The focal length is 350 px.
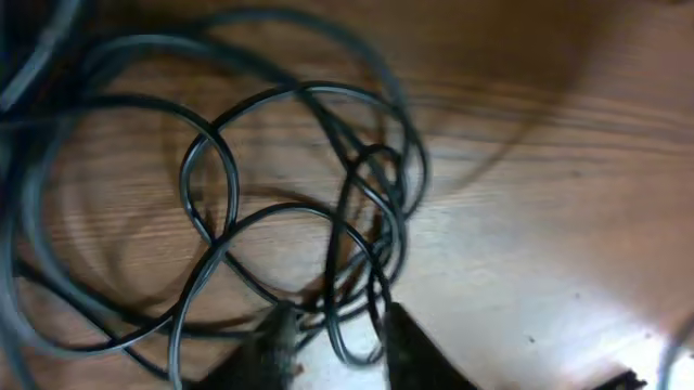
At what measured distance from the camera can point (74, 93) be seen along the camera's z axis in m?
0.093

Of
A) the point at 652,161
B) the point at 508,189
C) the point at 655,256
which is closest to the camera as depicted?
the point at 508,189

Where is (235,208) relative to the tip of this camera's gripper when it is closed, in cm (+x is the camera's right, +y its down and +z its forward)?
(-3.9, -2.9, 3.0)

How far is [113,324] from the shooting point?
0.127 meters

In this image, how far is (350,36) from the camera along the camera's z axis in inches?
4.69

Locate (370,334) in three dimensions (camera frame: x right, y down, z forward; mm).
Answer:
(12, 76, 193)

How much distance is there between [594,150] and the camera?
211mm

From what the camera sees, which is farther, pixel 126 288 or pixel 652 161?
pixel 652 161

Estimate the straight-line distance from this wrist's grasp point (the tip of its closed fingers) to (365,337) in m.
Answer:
0.108

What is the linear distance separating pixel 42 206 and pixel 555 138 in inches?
8.77

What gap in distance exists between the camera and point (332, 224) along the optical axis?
149 mm

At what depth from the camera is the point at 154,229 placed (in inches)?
4.67

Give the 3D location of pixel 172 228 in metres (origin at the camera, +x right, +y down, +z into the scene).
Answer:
(-0.060, 0.011, 0.121)

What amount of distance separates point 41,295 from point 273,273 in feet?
0.251

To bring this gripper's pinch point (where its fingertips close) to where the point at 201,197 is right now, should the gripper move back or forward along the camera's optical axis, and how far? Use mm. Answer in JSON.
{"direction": "forward", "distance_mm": 25}

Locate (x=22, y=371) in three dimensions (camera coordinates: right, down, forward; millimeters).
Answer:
(-111, 60, 120)

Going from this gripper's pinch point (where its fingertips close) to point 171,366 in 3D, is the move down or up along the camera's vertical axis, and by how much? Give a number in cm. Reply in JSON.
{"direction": "down", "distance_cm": 3.4}

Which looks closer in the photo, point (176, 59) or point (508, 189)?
point (176, 59)

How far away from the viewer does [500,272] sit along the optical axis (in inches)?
8.83

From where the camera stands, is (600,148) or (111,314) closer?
(111,314)

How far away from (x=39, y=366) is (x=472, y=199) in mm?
191

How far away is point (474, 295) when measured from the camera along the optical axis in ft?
0.732

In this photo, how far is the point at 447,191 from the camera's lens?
0.563 ft

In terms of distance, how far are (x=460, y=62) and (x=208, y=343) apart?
0.517ft

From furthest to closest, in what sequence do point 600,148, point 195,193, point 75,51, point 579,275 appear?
point 579,275, point 600,148, point 195,193, point 75,51

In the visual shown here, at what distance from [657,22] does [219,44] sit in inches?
8.75

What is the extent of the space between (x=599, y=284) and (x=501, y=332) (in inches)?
4.48
